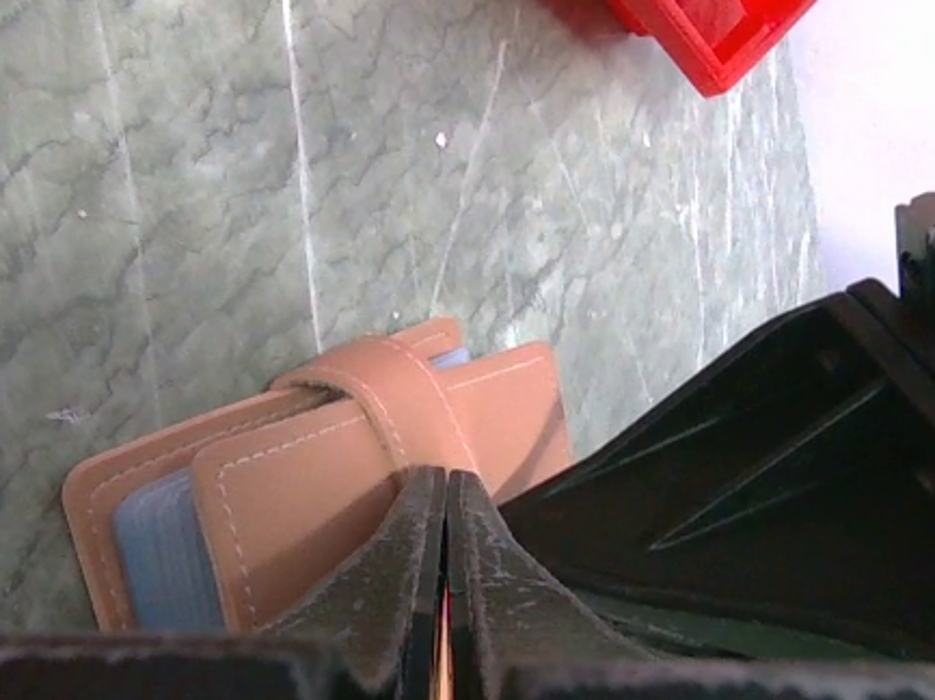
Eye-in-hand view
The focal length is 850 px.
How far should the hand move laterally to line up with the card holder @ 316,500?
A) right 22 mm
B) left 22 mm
B) left 22 mm
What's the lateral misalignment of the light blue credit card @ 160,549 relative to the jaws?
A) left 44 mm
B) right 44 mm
A) left 44 mm
